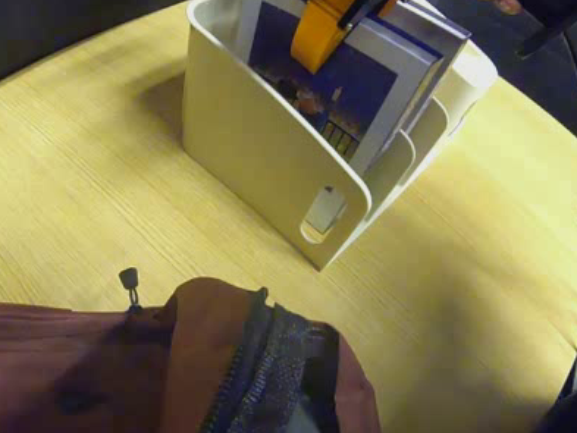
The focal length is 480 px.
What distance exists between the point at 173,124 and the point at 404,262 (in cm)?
30.5

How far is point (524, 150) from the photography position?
0.69 meters

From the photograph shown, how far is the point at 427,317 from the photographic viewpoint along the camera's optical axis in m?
0.46

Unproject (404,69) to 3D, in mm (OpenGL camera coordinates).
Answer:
(87, 116, -310)

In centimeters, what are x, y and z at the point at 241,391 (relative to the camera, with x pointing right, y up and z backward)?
(-1.1, -5.5, -12.3)

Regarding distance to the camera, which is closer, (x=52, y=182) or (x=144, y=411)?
(x=144, y=411)

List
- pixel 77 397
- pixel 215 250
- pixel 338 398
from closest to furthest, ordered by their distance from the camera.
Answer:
pixel 77 397 → pixel 338 398 → pixel 215 250

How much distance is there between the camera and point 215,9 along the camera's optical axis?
0.39m

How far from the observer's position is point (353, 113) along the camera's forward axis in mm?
363

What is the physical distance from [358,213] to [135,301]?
0.20 meters

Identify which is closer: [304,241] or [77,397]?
[77,397]

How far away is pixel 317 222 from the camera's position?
0.42 metres

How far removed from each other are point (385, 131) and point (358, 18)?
9.9 centimetres

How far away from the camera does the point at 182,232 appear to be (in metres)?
0.44

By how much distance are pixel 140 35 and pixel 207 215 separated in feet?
1.12

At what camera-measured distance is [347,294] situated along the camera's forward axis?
1.482ft

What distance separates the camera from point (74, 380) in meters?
0.26
